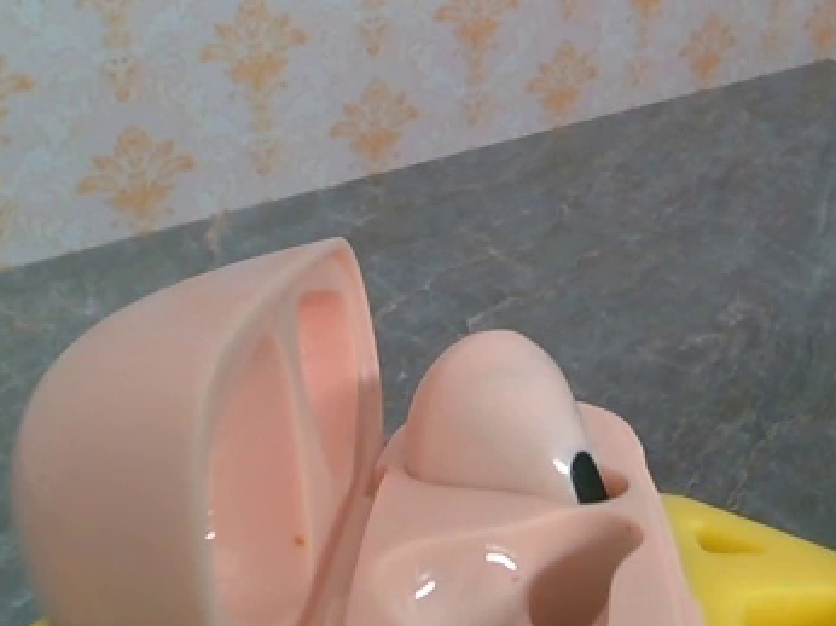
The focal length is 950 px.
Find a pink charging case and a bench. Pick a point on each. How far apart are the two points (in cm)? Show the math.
Pink charging case: pixel (474, 624), depth ≈ 6.1 cm
Bench: pixel (718, 213), depth ≈ 58.7 cm
Gap in the image plane ≈ 13.0 cm
Depth gap = 58.7 − 6.1 = 52.6 cm
Distance = √(gap in the image plane² + depth gap²) = √(13.0² + 52.6²) = 54.2 cm
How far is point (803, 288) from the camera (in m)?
0.528
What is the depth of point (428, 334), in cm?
46.9
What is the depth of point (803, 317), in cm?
50.5
